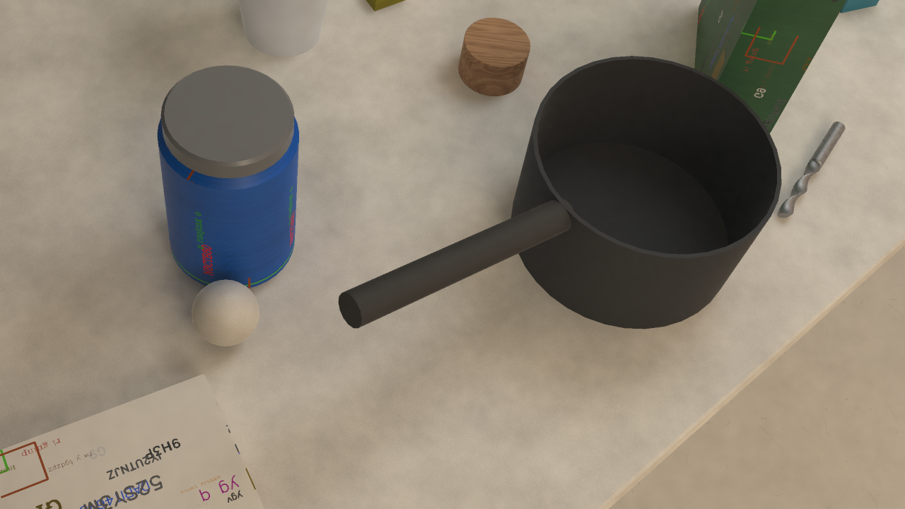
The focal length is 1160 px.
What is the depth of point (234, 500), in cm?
68.5
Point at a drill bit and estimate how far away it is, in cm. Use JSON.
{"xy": [812, 167], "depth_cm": 90.5}
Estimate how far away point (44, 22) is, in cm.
89.0
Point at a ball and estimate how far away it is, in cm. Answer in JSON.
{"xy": [225, 312], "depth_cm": 72.8}
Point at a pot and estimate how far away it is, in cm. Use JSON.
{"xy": [629, 182], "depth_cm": 87.7}
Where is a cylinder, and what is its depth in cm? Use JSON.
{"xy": [493, 56], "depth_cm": 88.7}
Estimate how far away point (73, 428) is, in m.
0.696
